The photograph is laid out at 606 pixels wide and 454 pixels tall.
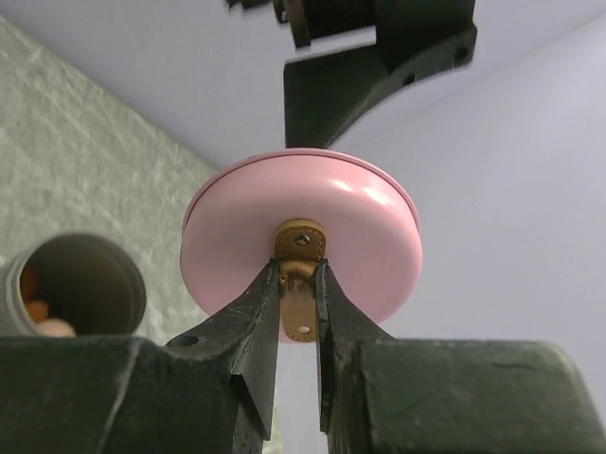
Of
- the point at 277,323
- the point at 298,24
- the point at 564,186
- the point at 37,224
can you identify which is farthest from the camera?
the point at 564,186

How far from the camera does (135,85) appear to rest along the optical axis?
654 mm

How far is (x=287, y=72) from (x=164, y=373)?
7.13 inches

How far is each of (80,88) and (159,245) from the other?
27.3 centimetres

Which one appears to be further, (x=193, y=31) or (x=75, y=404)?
(x=193, y=31)

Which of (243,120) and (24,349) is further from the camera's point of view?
(243,120)

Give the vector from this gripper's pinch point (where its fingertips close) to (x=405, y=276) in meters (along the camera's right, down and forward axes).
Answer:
(0.046, 0.003, 0.007)

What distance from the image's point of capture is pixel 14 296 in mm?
253

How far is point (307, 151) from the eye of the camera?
142 millimetres

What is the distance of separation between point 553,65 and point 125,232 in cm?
80.3

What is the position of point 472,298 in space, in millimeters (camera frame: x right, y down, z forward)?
(260, 118, 596)

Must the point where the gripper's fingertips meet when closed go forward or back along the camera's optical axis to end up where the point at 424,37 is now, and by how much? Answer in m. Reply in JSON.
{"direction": "forward", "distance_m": 0.039}

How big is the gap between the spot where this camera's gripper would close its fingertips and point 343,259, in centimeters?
1.9

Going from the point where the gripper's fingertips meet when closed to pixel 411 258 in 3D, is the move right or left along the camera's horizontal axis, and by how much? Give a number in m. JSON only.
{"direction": "right", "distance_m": 0.047}

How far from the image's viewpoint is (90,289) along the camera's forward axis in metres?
0.352

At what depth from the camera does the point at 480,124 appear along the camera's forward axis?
0.720 metres

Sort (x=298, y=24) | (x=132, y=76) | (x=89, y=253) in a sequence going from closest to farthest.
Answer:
1. (x=298, y=24)
2. (x=89, y=253)
3. (x=132, y=76)

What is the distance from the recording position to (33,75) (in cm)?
51.3

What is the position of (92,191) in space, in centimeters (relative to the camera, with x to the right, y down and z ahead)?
(-30.6, -4.7, 51.9)

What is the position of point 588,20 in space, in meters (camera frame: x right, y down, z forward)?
(0.518, -0.381, 0.686)

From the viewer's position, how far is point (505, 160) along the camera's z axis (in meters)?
0.664

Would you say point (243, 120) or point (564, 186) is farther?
point (243, 120)

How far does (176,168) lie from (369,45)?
1.905 feet

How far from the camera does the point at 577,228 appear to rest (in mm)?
559

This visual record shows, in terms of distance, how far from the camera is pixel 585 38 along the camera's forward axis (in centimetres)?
68.0

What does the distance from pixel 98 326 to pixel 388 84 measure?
343 mm

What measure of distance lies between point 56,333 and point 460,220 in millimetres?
604
